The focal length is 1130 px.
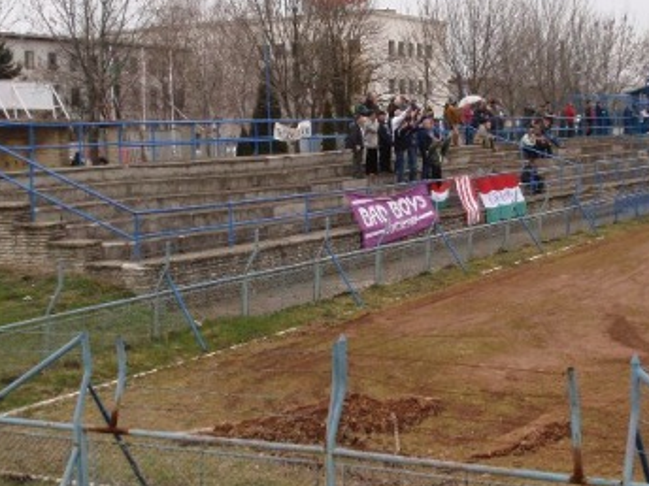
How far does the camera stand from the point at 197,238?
75.5ft

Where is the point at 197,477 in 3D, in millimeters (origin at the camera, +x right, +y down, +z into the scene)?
(-1162, 2152, 10559)

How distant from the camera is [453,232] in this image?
26749mm

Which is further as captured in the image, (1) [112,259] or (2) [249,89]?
(2) [249,89]

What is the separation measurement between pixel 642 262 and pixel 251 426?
16038mm

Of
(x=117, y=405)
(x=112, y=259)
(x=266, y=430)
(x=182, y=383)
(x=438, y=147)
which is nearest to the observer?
(x=117, y=405)

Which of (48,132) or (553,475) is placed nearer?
(553,475)

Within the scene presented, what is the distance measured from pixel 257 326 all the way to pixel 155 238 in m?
2.94

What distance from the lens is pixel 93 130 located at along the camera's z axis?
34605 millimetres

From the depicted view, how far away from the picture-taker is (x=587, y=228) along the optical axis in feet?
111

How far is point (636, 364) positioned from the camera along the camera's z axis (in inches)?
311

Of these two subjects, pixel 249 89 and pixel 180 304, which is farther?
pixel 249 89

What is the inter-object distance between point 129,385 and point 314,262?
686 centimetres

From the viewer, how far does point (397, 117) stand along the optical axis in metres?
33.1

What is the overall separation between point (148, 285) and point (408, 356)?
558 cm

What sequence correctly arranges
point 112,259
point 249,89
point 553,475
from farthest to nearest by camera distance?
point 249,89, point 112,259, point 553,475

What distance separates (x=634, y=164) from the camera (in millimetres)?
43492

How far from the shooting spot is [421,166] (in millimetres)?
30274

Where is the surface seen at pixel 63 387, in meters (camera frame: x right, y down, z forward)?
(-3.43, 1.89, 15.19)

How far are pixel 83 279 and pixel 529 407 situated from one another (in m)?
9.88

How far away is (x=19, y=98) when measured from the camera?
3654 centimetres

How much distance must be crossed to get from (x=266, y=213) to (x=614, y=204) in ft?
45.4

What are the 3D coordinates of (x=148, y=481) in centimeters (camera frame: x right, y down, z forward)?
(-160, 217, 1050)
